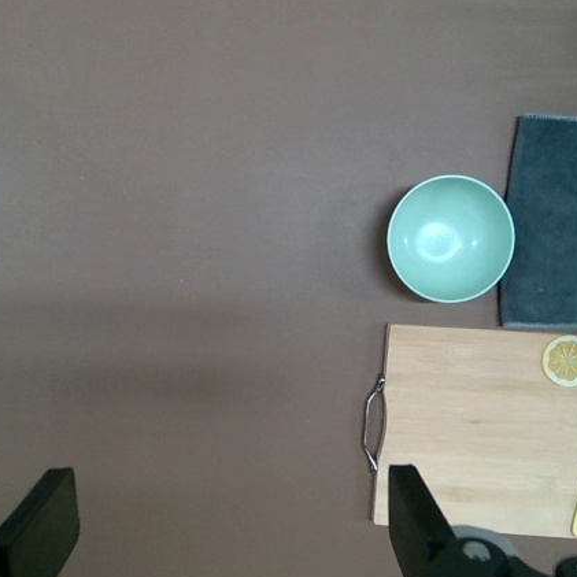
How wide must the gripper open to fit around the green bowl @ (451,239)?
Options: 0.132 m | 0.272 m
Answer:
0.132 m
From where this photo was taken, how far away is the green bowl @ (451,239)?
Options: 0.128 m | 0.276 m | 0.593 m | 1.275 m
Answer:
0.593 m
